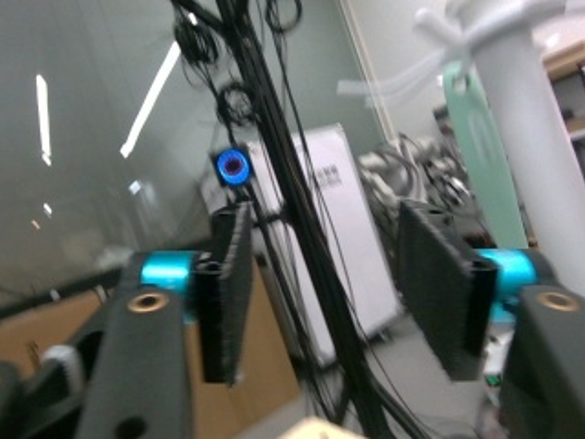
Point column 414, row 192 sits 2.9 m from the camera.
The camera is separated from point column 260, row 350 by 2.1 m.
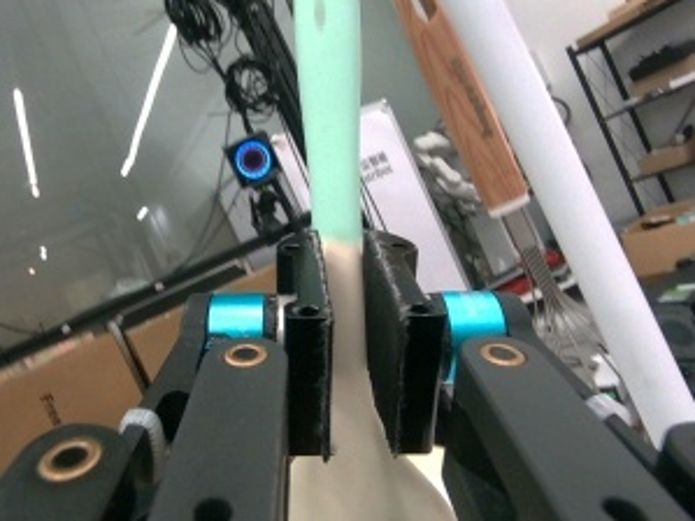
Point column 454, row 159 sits 3.0 m from the camera.
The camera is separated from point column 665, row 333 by 1.5 m.
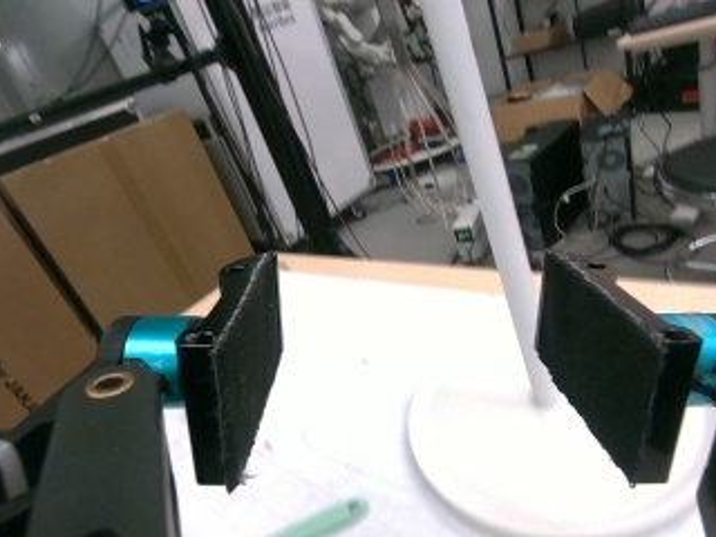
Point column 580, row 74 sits 2.6 m from the camera.
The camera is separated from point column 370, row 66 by 2.9 m.
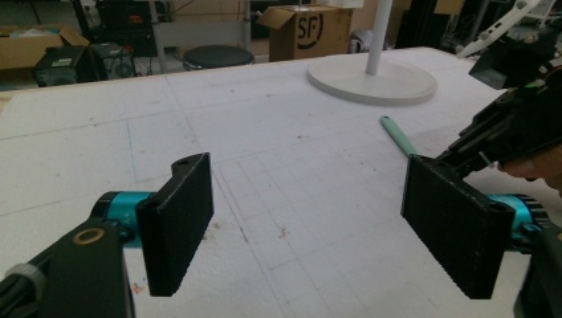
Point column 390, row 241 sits 0.2 m from the camera.
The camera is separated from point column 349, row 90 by 0.4 m.
